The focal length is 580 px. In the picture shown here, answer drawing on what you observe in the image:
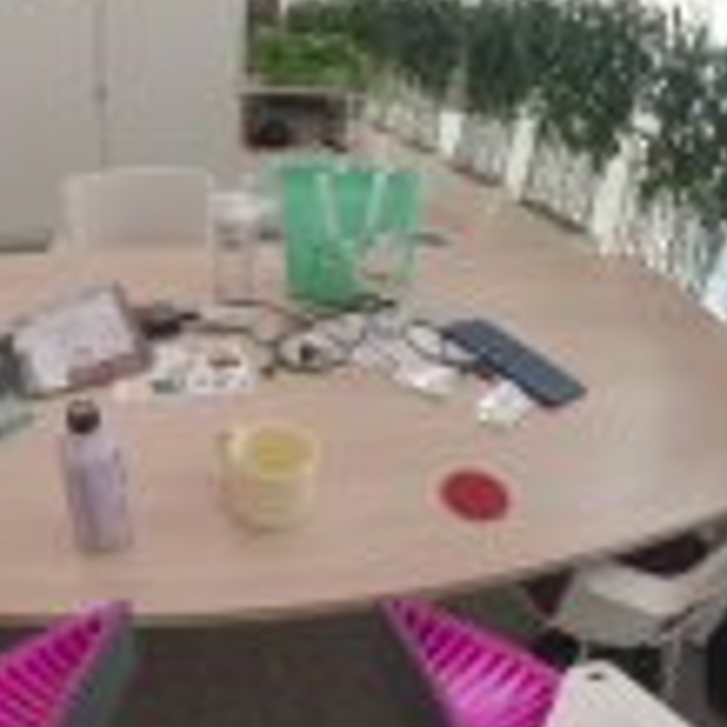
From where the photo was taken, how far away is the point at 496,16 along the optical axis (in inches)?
136.09

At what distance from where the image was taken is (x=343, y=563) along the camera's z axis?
1.985 ft

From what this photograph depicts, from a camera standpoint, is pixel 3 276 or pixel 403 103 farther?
pixel 403 103

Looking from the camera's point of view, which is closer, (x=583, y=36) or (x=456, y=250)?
(x=456, y=250)

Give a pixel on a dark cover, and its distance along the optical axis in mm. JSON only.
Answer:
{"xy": [516, 363], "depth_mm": 1024}

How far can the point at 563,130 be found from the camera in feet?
10.805

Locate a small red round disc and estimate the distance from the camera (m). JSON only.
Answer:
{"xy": [476, 490], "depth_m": 0.742}

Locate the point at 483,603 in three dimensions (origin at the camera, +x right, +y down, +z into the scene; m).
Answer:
(0.347, 0.643, 1.474)

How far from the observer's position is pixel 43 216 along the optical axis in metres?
3.023

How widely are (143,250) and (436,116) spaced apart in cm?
374.6

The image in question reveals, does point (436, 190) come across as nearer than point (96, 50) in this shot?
No

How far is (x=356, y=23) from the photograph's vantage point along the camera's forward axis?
4978mm

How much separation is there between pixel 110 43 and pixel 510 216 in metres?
2.740

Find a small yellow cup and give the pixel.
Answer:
(276, 470)

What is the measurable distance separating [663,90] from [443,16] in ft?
6.933

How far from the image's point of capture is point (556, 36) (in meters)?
3.050

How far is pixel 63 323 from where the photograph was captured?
0.915 metres

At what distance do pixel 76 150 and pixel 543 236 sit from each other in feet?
9.549

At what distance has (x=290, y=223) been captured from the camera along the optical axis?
3.536 ft

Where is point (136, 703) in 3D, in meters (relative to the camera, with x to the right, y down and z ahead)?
(-0.493, 0.788, 1.101)
